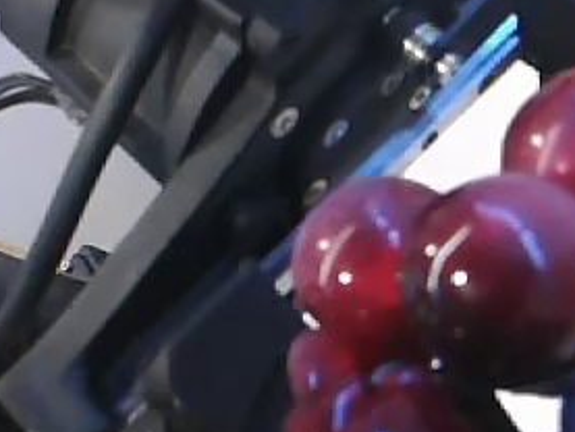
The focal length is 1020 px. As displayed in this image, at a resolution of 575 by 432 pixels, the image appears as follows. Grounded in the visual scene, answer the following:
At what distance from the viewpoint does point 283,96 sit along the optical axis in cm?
17.5

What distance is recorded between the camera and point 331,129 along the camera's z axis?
18.3cm

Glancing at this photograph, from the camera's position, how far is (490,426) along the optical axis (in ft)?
0.315

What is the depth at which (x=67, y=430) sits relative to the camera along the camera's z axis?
17.7 cm
